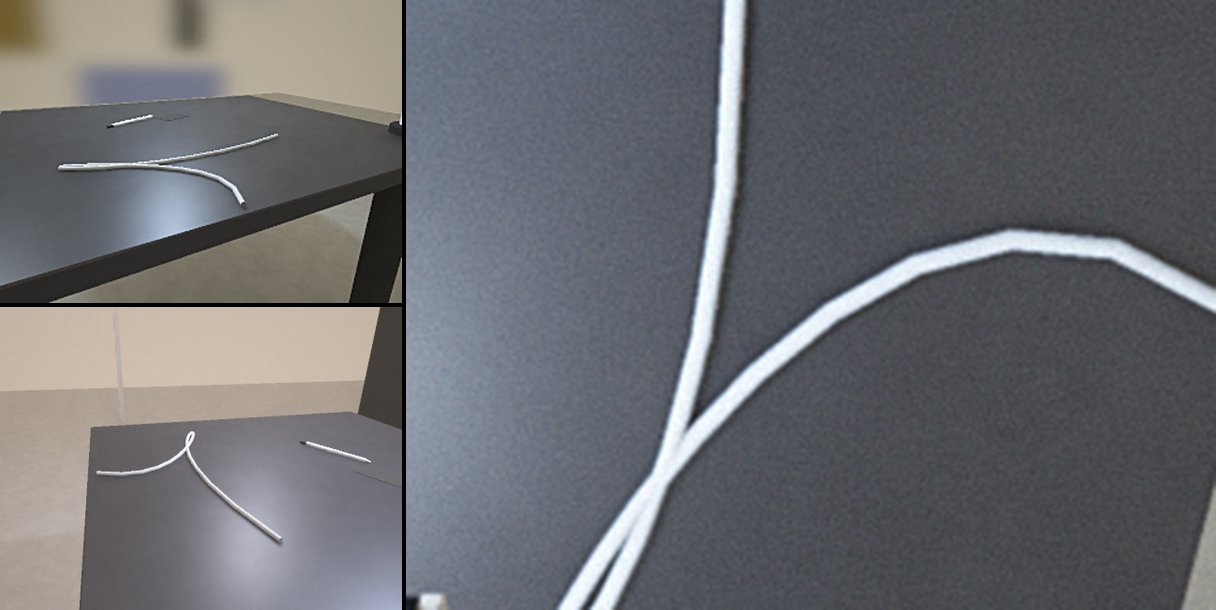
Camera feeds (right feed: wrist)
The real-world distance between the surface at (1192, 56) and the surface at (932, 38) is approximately 8 centimeters.
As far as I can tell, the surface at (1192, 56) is 42 centimeters from the camera.
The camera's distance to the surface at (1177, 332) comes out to 46 centimeters.
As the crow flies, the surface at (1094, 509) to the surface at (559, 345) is 19 centimeters.
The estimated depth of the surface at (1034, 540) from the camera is 48 centimeters.
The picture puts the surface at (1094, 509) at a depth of 48 centimeters.
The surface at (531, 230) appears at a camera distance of 43 centimeters.
